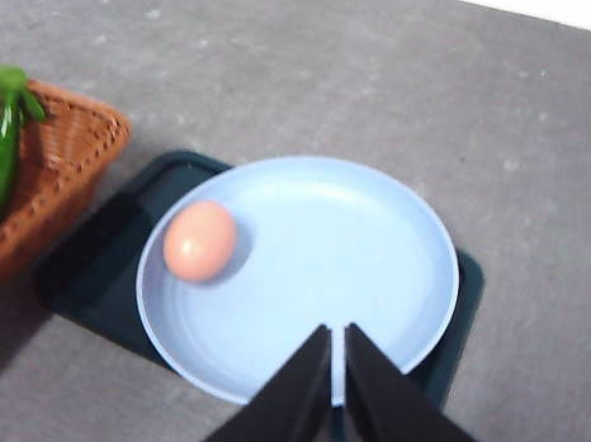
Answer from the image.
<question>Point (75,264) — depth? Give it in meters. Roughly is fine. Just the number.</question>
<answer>0.39</answer>
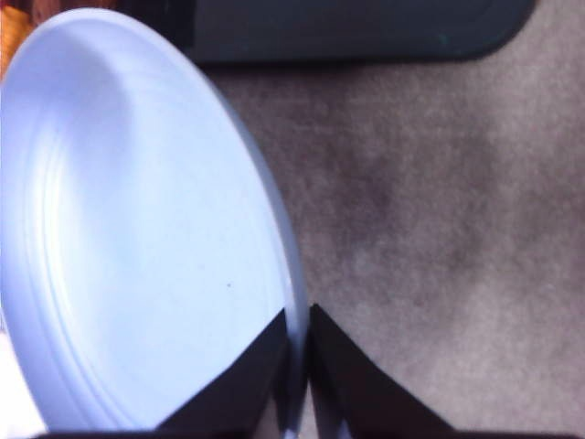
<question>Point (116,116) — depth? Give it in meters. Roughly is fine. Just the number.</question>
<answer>0.17</answer>
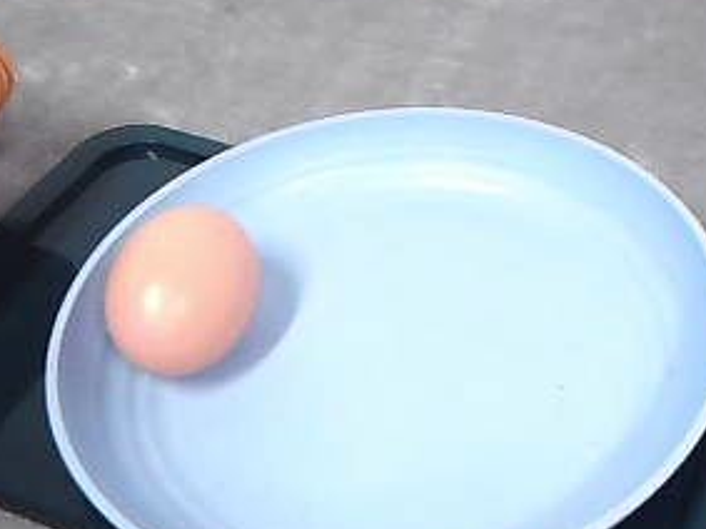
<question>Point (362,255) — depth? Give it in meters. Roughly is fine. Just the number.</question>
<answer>0.38</answer>
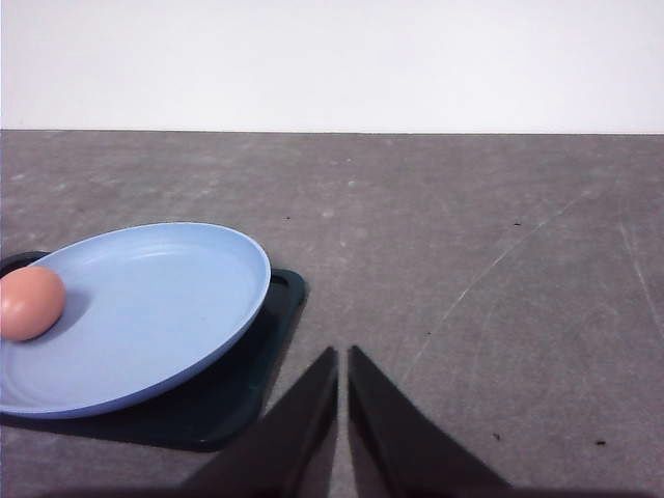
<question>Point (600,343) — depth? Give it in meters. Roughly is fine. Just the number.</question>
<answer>0.31</answer>
